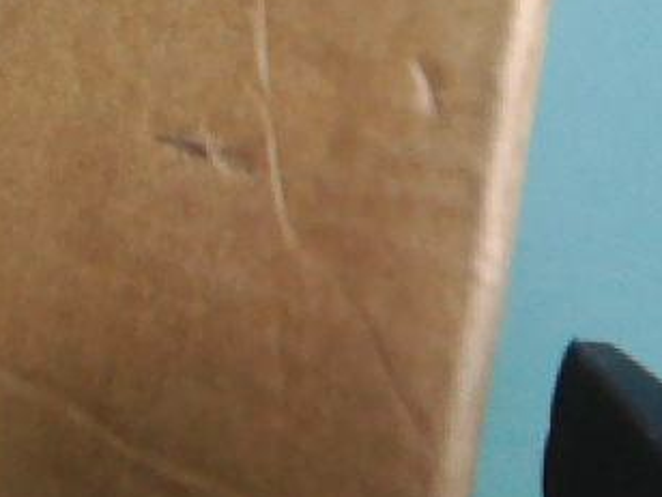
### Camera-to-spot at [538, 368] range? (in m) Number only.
0.208

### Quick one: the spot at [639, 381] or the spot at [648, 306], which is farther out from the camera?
spot at [648, 306]

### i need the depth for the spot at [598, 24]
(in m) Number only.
0.203

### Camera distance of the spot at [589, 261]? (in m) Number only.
0.207

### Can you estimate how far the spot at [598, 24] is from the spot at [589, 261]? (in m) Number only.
0.045

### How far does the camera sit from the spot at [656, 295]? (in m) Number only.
0.209

